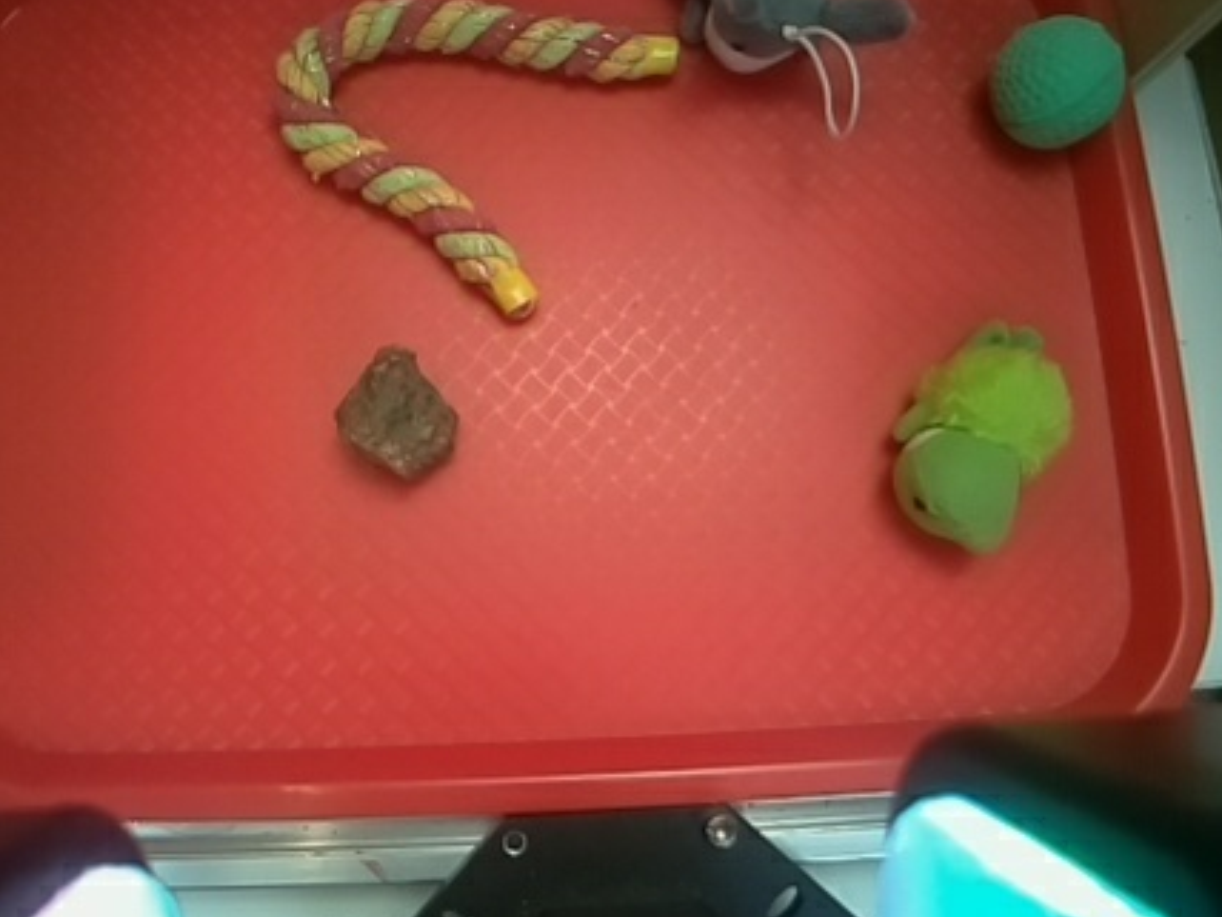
Query: In a list sorted by increasing x-coordinate, would an object exactly at the image centre come before or after the red tray seen at (187, 644)?
Options: before | after
Result: after
Query: Scanned at equal distance, which of the teal ball seen at (1057, 78) or the red tray seen at (187, 644) would fill more pixels of a time-of-flight sensor's image?
Options: the teal ball | the red tray
Result: the red tray
